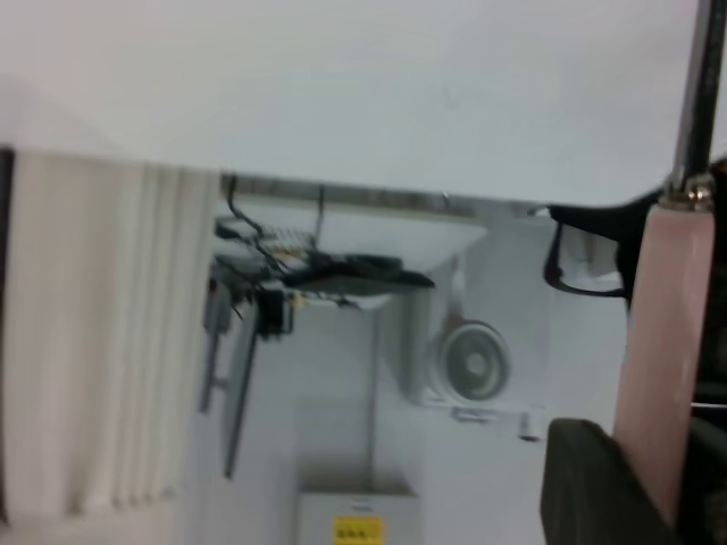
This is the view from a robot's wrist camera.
<question>4.5 meters: is the spot at (303, 388) farther than that from the camera?</question>
<answer>no</answer>
<question>How far is the pink handle from where the picture was taken (metres)?</question>
<answer>0.12</answer>
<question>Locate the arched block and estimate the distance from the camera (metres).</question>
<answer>arched block not found</answer>
<question>camera distance: the spot at (299, 503) less than the spot at (462, 218)?</question>
<answer>no</answer>
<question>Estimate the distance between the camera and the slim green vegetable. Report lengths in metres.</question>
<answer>can't see any slim green vegetable</answer>
